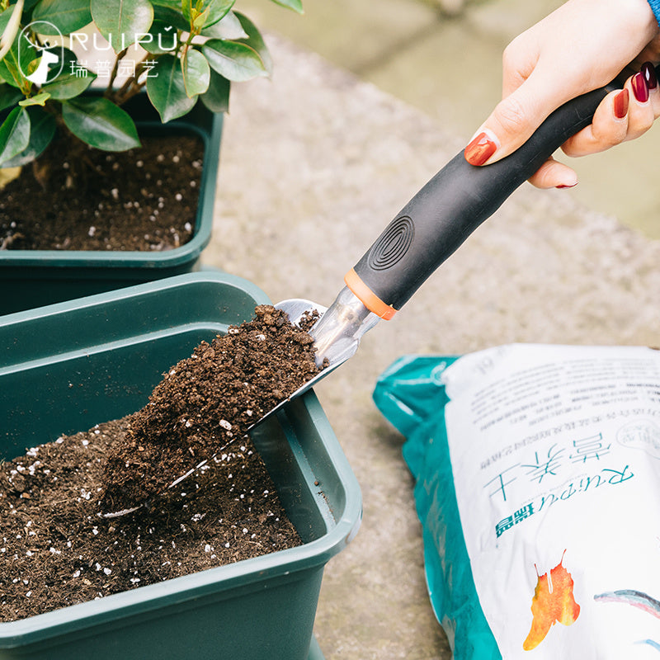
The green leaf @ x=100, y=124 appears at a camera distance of six hundred forty-four millimetres.
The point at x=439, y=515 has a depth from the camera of six hundred sixty-eight millimetres.
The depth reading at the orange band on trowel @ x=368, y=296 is five hundred forty-three millimetres.
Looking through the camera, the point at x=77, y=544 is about five hundred sixty-six millimetres away.
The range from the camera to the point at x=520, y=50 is five hundred ninety-four millimetres.
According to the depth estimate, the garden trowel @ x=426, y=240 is five hundred thirty-eight millimetres from the camera.
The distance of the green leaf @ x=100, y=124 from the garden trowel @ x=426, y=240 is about two hundred twenty millimetres.
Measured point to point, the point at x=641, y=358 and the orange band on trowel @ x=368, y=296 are two hundred four millimetres apart.
